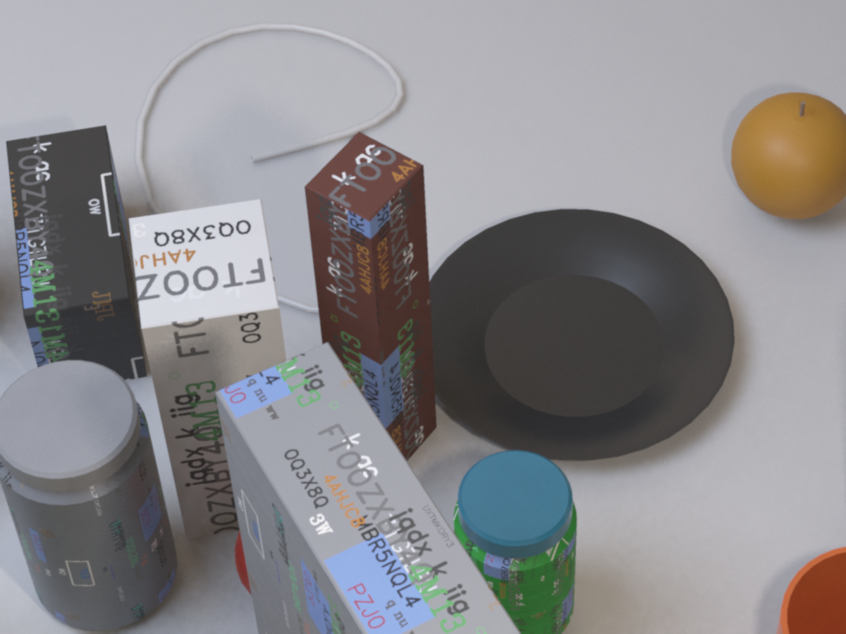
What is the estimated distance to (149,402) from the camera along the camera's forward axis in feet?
4.189

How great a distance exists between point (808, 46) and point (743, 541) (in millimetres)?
374

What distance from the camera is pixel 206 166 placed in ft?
4.546

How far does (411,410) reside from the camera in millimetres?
1217

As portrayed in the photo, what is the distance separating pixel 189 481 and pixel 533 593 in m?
0.192

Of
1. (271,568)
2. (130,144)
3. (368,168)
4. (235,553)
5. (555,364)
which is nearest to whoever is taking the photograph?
(271,568)

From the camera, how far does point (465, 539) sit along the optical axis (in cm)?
111.0

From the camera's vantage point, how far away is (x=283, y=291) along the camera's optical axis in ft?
4.340

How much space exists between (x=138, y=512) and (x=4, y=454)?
0.252ft

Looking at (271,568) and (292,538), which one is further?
(271,568)

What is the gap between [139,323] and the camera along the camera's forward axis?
1.304m

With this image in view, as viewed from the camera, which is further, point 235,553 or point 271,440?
point 235,553

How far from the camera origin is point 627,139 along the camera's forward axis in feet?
4.553

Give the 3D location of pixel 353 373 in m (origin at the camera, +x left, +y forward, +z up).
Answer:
(0.036, 1.179, -0.029)

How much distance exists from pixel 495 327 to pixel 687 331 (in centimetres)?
10.9

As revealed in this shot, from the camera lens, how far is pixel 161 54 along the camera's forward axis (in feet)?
4.745

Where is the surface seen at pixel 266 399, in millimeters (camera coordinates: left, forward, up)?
(62, 904, -33)

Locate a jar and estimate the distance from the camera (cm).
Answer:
[522, 536], 108.9 cm
